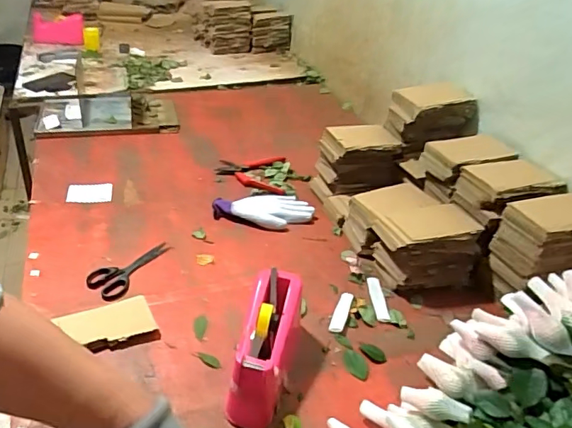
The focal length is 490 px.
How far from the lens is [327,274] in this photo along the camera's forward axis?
36.48 inches

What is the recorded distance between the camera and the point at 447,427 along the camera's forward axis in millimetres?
653

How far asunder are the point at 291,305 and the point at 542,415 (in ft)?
1.021

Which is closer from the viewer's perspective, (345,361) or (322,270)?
(345,361)

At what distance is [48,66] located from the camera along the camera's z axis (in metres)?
1.572

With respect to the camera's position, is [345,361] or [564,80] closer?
[345,361]

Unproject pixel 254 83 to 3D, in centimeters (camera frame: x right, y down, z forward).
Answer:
(-11.1, -44.2, 163.9)

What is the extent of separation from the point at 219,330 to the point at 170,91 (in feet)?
3.232

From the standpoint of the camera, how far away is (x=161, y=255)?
2.955 feet

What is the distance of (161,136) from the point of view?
1260 mm

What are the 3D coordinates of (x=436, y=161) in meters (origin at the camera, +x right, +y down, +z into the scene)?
(0.280, -0.103, 1.005)

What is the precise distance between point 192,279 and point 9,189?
5.987 feet

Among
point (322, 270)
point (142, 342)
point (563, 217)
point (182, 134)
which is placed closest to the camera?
point (142, 342)

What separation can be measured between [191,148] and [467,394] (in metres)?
0.845

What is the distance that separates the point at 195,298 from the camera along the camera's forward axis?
2.734 ft

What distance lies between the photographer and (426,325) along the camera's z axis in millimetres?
861

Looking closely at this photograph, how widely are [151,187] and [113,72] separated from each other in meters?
0.727

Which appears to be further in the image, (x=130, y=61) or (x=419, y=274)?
(x=130, y=61)

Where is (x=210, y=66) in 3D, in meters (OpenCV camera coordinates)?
(-0.274, -0.526, 1.699)

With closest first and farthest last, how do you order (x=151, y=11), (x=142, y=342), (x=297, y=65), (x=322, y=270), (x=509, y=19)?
1. (x=142, y=342)
2. (x=322, y=270)
3. (x=509, y=19)
4. (x=297, y=65)
5. (x=151, y=11)

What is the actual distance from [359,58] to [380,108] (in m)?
0.172

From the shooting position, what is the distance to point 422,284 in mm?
913

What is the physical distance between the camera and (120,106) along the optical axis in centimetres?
135.0
